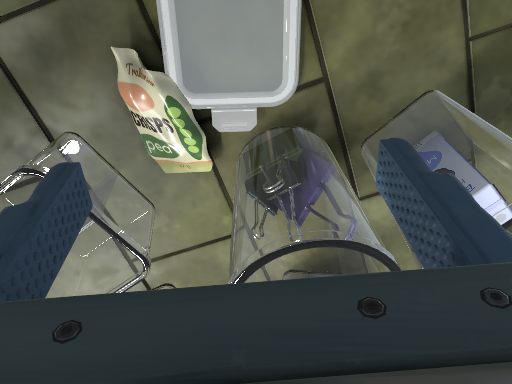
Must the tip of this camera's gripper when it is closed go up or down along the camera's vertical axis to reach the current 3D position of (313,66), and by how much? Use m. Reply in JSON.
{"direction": "up", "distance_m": 0.081}

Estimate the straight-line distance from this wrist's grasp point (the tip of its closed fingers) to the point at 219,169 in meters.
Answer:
0.17

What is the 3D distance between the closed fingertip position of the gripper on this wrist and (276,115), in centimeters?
16.2

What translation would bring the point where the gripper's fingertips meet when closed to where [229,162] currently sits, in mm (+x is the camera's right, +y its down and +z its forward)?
(-12, -16, 171)

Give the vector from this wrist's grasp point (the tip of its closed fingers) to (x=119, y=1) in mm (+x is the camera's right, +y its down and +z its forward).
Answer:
(-78, -114, 108)

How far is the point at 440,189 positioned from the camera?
0.406ft

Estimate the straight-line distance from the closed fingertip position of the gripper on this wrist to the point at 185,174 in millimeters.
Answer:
181

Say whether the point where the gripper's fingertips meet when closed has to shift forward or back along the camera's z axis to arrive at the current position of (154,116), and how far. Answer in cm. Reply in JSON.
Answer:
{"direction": "forward", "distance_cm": 12.8}

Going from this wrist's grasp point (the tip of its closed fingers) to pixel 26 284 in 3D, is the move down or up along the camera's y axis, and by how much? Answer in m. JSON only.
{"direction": "down", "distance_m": 0.032}

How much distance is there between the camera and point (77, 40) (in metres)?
0.28

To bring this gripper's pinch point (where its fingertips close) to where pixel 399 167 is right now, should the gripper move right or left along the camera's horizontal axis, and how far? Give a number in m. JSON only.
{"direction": "right", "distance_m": 0.056}

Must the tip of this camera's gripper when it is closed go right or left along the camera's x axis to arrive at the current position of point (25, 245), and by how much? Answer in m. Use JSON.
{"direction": "left", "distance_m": 0.054}

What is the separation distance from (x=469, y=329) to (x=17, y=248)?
0.11 metres

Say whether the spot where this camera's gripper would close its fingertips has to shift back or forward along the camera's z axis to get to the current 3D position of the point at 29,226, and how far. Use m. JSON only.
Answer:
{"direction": "back", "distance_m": 0.042}

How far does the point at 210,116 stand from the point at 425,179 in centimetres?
21.0

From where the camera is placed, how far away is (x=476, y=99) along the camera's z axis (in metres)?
0.32

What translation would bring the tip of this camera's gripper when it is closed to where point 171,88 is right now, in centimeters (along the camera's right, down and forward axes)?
(-4.6, -6.0, 11.4)

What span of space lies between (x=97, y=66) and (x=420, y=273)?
27.4 cm

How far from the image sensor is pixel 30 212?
12.7 centimetres

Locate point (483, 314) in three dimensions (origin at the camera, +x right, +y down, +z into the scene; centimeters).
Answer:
(3.6, 2.0, 6.8)
